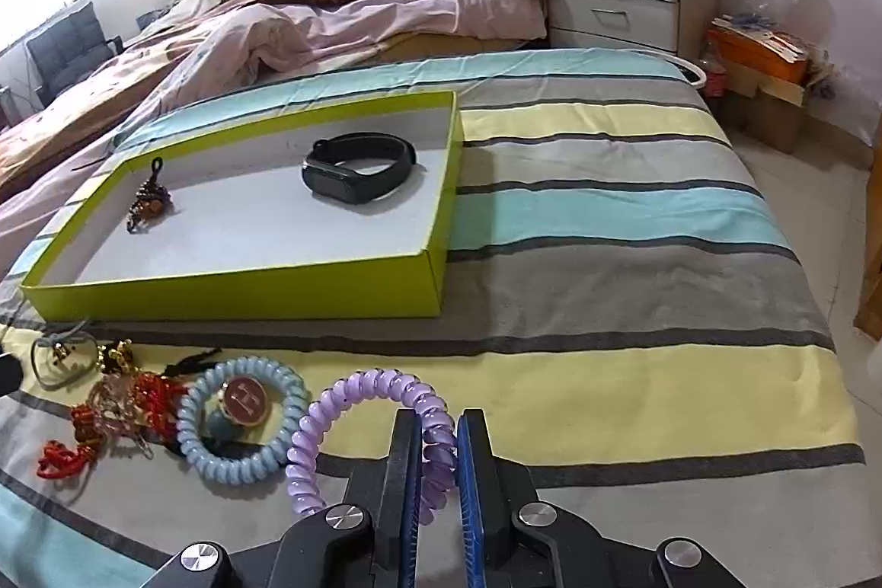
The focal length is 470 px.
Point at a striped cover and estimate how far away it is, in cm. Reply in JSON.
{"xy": [634, 330], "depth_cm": 16.6}
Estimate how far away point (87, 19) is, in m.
1.684
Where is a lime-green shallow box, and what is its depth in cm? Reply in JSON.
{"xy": [245, 244], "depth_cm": 24.3}
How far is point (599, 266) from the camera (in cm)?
19.0
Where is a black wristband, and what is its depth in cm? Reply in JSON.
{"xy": [338, 182], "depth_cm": 24.0}
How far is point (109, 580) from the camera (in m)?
0.125
